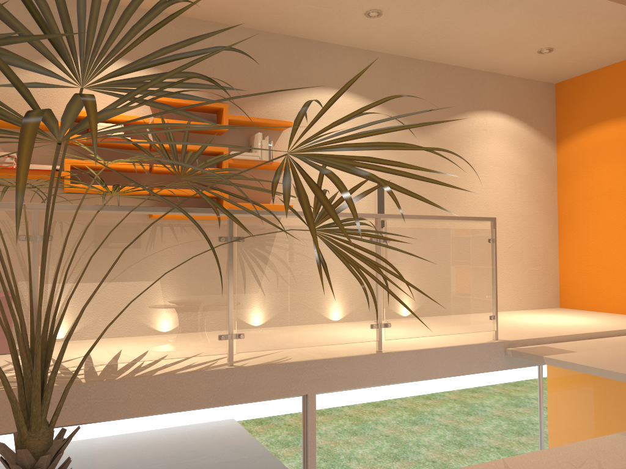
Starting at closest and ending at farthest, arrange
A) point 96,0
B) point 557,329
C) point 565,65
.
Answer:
point 96,0, point 557,329, point 565,65

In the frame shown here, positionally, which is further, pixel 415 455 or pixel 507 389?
pixel 507 389

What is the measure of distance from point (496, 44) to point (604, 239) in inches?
93.0

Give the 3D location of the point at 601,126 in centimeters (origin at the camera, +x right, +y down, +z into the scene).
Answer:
(307, -115, 576)

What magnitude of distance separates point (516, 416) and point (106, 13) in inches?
148

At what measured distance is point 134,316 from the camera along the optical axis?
286cm

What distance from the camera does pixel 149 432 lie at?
288 centimetres

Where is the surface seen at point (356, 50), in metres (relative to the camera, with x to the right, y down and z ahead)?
(0.41, -1.75, 5.17)

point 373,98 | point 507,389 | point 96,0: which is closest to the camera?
point 96,0

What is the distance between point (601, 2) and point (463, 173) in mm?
1976

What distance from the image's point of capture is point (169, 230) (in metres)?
2.95

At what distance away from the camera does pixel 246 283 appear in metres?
3.13

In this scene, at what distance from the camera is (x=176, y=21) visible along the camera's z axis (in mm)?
4439

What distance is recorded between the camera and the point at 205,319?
302 cm

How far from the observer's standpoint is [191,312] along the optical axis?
2.99 metres

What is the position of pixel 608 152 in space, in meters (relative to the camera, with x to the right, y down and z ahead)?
(3.10, -0.86, 5.69)

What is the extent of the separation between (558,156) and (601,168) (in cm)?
58

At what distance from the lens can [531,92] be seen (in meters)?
6.14

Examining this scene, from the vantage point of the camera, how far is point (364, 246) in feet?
11.4

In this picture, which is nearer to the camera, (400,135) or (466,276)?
(466,276)

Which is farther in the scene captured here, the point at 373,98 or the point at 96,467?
the point at 373,98

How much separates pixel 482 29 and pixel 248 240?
10.1 ft

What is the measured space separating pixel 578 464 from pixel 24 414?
7.89 ft
